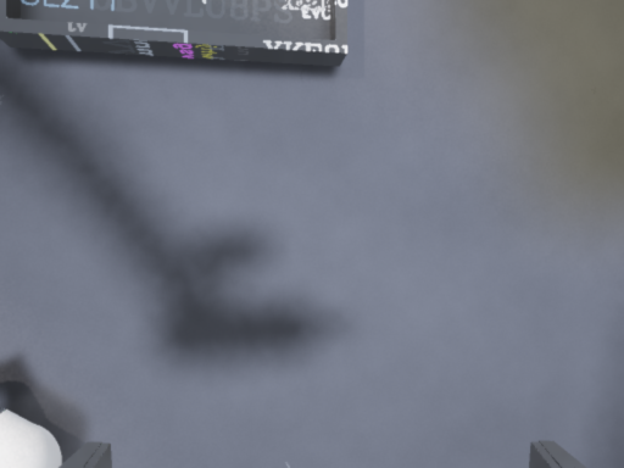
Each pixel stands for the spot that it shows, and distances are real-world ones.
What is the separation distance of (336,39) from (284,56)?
0.078ft

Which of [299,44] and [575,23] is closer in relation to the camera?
[299,44]

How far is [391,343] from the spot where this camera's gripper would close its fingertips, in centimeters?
10.8

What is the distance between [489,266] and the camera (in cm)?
22.4

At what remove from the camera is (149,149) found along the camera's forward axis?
0.659 ft

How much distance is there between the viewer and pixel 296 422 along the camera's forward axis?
20.7cm

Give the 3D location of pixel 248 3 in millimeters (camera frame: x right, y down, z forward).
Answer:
(-28, -102, 207)

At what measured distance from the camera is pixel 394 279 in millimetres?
216

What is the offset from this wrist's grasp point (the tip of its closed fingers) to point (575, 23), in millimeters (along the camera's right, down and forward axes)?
(130, -160, 123)

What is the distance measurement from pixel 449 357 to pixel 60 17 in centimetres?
22.5

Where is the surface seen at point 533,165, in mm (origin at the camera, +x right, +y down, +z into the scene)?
(108, -34, 230)

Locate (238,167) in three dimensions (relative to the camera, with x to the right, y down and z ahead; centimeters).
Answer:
(-3.2, -2.9, 20.7)

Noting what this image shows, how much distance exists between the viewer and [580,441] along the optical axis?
0.229 meters

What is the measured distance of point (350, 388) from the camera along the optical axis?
8.33 inches

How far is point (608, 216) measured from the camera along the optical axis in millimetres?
235

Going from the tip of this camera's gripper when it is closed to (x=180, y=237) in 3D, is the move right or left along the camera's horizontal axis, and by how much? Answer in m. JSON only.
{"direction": "left", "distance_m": 0.059}

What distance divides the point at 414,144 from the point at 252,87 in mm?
79

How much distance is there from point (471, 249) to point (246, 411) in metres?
0.127

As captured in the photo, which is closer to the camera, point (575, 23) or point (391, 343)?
point (391, 343)

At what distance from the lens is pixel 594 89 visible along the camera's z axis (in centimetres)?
23.6

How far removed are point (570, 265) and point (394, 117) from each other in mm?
114

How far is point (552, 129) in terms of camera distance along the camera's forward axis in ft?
0.761

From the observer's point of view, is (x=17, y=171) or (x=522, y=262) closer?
(x=17, y=171)

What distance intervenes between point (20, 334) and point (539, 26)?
0.904ft
